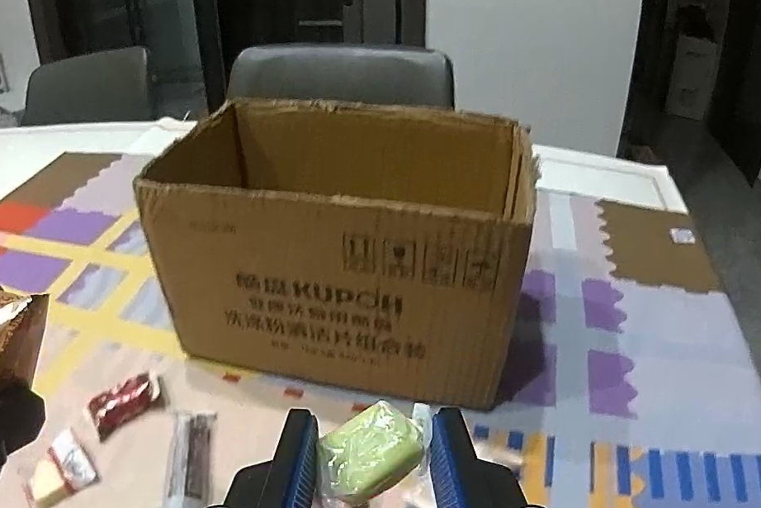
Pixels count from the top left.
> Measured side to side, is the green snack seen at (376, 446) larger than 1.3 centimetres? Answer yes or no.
Yes
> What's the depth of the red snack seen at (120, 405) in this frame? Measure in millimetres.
Estimated at 321 millimetres.
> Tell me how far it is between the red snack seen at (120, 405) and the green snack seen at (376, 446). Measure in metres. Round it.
That's roughly 0.28 metres.
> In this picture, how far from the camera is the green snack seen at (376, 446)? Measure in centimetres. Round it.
Approximately 11 centimetres.
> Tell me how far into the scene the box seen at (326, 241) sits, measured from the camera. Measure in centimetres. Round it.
The camera is 27 centimetres from the box seen at (326, 241).
